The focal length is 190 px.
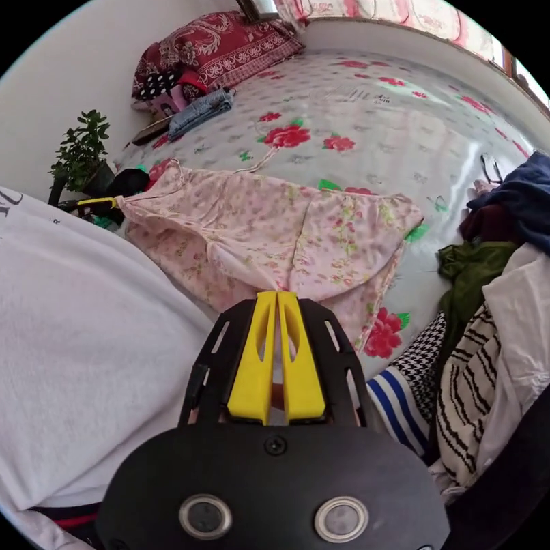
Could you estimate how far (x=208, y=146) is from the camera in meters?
0.61

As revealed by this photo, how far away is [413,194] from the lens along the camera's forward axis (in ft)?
1.12

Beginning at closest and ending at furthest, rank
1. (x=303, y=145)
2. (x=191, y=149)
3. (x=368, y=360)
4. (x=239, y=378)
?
(x=239, y=378) < (x=368, y=360) < (x=303, y=145) < (x=191, y=149)

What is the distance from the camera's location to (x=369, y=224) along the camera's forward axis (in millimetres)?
329

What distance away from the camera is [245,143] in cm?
54.9

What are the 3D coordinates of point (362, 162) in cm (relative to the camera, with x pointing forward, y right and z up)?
(40.5, 21.3, 28.1)

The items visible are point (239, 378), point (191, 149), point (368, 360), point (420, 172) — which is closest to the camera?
point (239, 378)

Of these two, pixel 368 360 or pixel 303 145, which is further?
pixel 303 145

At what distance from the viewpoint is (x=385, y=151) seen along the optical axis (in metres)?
0.40

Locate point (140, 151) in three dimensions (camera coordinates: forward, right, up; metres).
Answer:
(0.883, -0.814, 0.799)

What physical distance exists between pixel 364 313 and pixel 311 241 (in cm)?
15.8

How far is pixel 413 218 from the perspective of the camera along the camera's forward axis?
317 mm

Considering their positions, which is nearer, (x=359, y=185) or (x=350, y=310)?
(x=350, y=310)

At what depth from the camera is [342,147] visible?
0.44 metres

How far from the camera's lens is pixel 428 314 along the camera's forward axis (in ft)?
0.84

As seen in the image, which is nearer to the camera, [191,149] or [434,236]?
[434,236]

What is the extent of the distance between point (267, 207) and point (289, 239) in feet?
0.33

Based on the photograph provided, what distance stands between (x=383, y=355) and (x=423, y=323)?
3.48 inches

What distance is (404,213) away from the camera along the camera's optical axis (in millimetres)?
327

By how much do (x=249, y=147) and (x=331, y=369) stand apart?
653mm

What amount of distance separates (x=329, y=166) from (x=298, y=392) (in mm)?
493

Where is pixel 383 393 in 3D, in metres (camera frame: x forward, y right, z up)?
(0.194, 0.142, -0.148)
